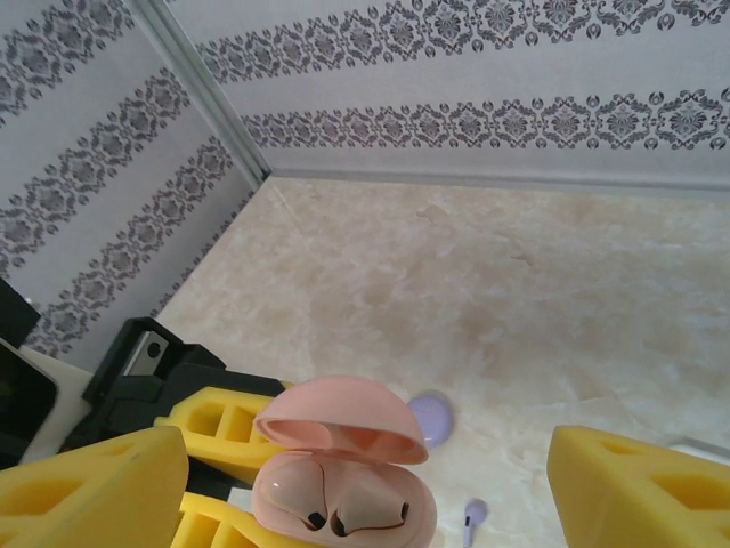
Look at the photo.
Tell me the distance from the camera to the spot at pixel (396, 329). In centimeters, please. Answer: 52.0 cm
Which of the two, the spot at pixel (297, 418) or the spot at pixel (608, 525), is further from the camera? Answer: the spot at pixel (297, 418)
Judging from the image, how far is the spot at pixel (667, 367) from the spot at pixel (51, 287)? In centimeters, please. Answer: 76.1 cm
